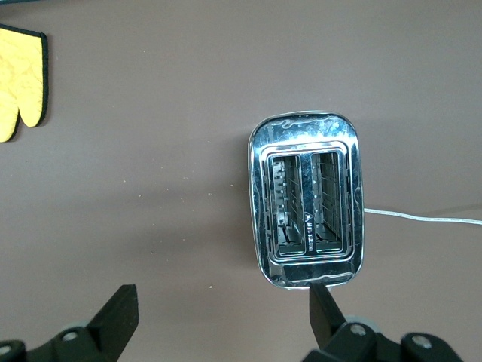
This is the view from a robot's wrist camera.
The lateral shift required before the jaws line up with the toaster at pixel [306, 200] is 0.101 metres right.
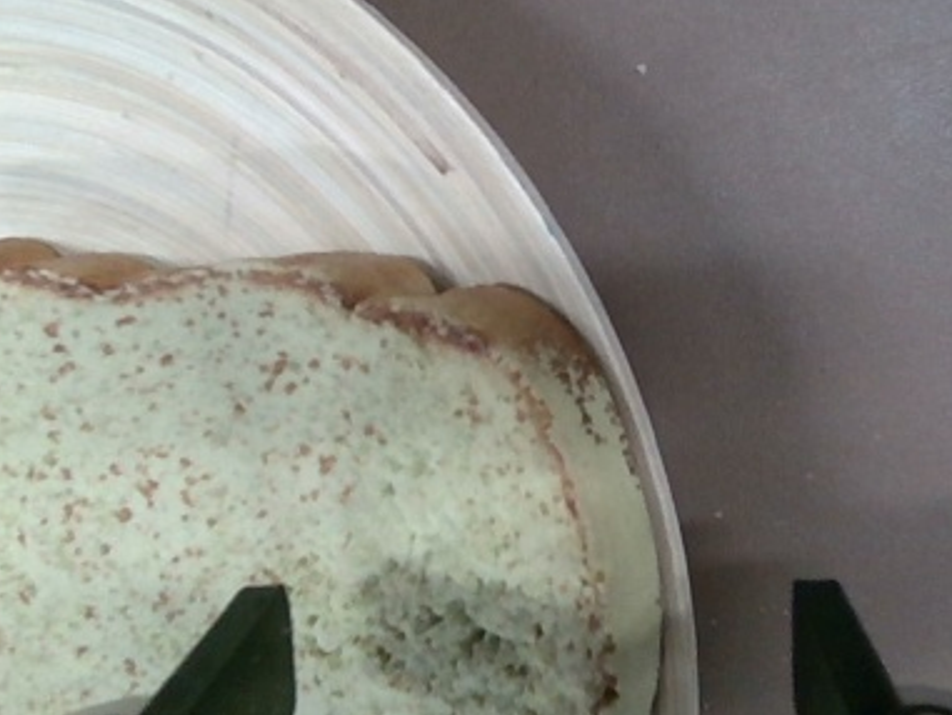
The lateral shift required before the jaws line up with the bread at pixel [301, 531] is 0.042 metres left.
